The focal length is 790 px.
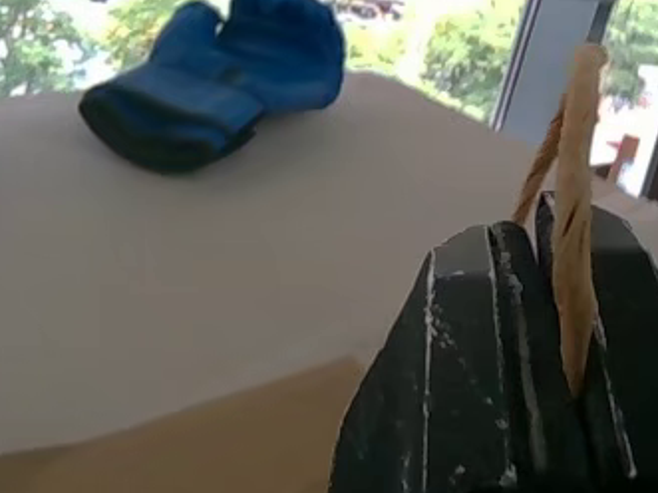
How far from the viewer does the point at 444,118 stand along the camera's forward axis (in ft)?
3.013

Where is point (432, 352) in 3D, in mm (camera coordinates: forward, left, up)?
(64, -8, -9)

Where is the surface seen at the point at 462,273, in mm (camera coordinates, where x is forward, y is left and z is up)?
(73, -12, -2)

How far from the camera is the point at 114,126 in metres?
0.614

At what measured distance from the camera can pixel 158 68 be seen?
26.02 inches

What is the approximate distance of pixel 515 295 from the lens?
0.069m

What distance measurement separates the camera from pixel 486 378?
6.1 centimetres

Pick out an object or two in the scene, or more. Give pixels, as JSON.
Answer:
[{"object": "handle", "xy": [569, 160]}]

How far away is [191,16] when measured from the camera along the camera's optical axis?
777 mm

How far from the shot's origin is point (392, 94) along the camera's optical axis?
0.961m

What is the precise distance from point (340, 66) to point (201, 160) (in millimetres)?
286

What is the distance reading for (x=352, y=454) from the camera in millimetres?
63
